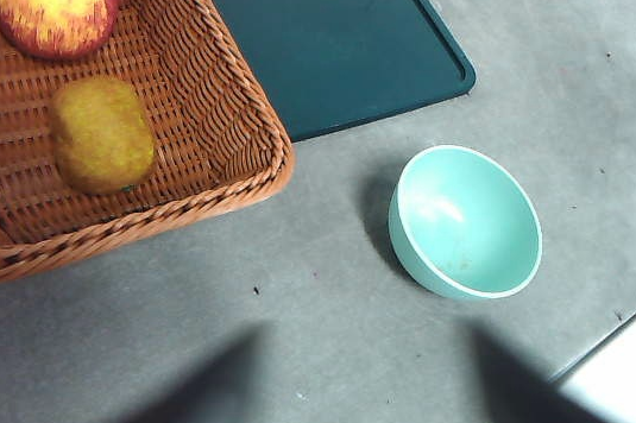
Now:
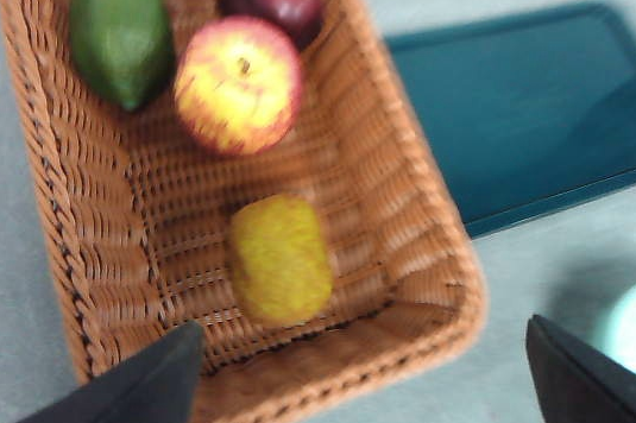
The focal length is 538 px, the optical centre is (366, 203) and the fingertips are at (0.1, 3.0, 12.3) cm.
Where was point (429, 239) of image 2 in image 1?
[243, 117]
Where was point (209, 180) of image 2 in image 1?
[33, 83]
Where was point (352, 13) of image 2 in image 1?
out of view
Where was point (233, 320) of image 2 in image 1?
[62, 199]
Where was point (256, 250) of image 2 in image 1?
[77, 113]
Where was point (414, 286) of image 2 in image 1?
[234, 163]
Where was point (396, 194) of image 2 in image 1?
[213, 87]
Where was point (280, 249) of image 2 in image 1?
[101, 112]
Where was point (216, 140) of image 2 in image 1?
[36, 32]
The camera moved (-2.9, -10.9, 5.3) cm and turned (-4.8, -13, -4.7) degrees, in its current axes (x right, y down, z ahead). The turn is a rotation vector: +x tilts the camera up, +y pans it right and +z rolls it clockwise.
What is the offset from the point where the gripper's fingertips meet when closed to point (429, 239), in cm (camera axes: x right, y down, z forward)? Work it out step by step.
In image 1: (243, 117)
Lens distortion: small
Corrected for the turn = (243, 117) rotated by (4.8, 13, 4.7) degrees = (375, 68)
Disparity in y = 68 - 239 = -171 px
Pixels from centre = 68 - 203 = -135 px
Depth = (focal length * move down - pixels from centre * move ahead) / disparity = (538 * (-10.9) - (-135) * 5.3) / (-171) = (-5864.2 - (-715.5)) / (-171) = -5148.7 / (-171) = 30.1 cm
Right of the camera = (x - centre x) * depth / focal length = (429 - 366) * 30.1 / 538 = 3.5 cm
Down from the camera = (y - centre y) * depth / focal length = (239 - 203) * 30.1 / 538 = 2.0 cm
Offset = (right, down, depth) - fingertips = (3.5, 2.0, 30.1) - (0.1, 3.0, 12.3) = (3.4, -1.0, 17.8) cm
Between the fingers? no
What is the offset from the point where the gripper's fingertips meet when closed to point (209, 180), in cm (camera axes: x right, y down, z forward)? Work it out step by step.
In image 1: (33, 83)
Lens distortion: small
Corrected for the turn = (33, 83) rotated by (4.8, 13, 4.7) degrees = (189, 29)
Disparity in y = 29 - 180 = -151 px
Pixels from centre = 29 - 203 = -174 px
Depth = (focal length * move down - pixels from centre * move ahead) / disparity = (538 * (-10.9) - (-174) * 5.3) / (-151) = (-5864.2 - (-922.2)) / (-151) = -4942 / (-151) = 32.7 cm
Right of the camera = (x - centre x) * depth / focal length = (209 - 366) * 32.7 / 538 = -9.5 cm
Down from the camera = (y - centre y) * depth / focal length = (180 - 203) * 32.7 / 538 = -1.4 cm
Offset = (right, down, depth) - fingertips = (-9.5, -1.4, 32.7) - (0.1, 3.0, 12.3) = (-9.6, -4.4, 20.4) cm
Between the fingers? no
